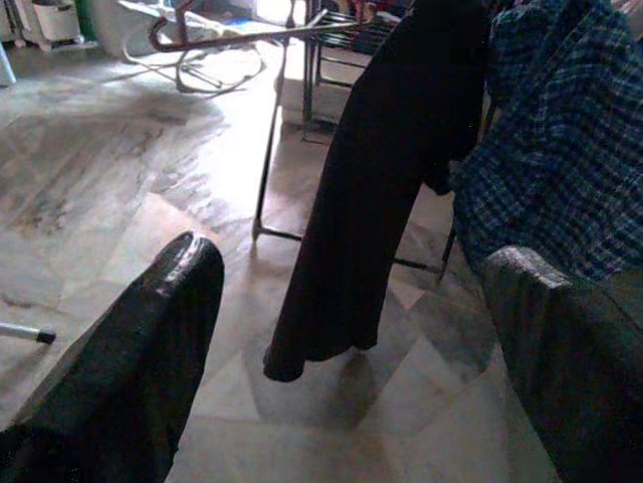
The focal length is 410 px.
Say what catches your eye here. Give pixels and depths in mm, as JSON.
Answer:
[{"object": "black garment", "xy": [373, 181], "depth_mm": 560}]

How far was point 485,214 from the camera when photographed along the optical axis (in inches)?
22.92

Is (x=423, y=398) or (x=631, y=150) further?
(x=423, y=398)

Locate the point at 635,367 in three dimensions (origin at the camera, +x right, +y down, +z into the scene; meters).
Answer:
(0.047, 0.019, 0.060)

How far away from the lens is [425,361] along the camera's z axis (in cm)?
97.2

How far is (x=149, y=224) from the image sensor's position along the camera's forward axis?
120.4 centimetres

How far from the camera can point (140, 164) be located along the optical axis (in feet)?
4.71

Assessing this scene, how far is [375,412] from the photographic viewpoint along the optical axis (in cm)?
86.8

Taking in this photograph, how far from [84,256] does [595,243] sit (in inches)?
44.09

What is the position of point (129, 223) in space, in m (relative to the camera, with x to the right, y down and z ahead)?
(-0.562, -0.043, 1.195)

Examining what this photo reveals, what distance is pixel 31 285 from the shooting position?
980mm

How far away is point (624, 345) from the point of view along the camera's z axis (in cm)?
6.2

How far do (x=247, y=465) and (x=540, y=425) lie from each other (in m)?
0.80

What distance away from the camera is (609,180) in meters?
0.47

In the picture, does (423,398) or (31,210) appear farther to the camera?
(31,210)

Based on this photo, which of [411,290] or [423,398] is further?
[411,290]

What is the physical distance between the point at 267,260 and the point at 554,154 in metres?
0.81

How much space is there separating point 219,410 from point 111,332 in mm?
852
